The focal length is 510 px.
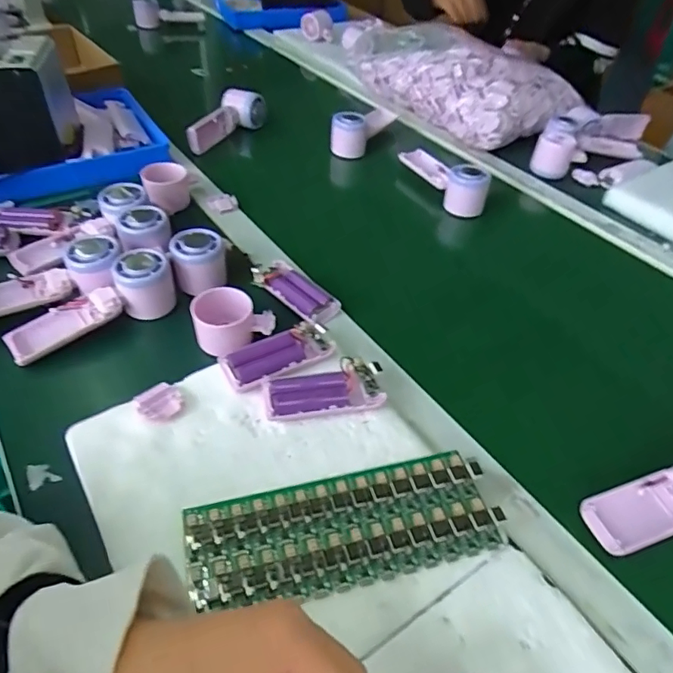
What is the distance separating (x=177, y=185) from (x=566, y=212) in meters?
0.54

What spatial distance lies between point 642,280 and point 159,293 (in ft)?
2.24

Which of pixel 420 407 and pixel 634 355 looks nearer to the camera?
pixel 420 407

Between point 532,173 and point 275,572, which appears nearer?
point 275,572

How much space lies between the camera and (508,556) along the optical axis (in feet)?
1.21

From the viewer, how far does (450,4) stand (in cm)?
112.7

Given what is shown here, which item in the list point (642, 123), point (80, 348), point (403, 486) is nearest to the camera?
point (403, 486)

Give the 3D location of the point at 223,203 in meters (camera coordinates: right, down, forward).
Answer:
(-0.151, -0.177, 0.684)

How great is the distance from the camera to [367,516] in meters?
0.38

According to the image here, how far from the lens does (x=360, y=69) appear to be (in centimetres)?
97.6

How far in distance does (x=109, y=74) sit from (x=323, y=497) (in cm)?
82.3

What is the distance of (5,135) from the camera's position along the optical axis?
64.4cm

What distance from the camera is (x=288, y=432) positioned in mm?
436

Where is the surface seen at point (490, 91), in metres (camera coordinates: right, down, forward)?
(0.246, -0.393, 0.819)

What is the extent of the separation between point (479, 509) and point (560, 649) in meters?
0.10

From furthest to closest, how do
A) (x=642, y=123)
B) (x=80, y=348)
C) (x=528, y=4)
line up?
1. (x=528, y=4)
2. (x=642, y=123)
3. (x=80, y=348)

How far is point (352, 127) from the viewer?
0.80m

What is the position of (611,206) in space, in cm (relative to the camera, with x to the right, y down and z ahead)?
(40.3, -19.1, 75.0)

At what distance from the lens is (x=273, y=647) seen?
251 millimetres

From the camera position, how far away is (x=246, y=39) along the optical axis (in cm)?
119.1

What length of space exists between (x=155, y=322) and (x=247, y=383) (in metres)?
0.15

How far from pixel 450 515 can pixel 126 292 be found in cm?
36.9

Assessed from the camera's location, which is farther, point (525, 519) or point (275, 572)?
point (525, 519)
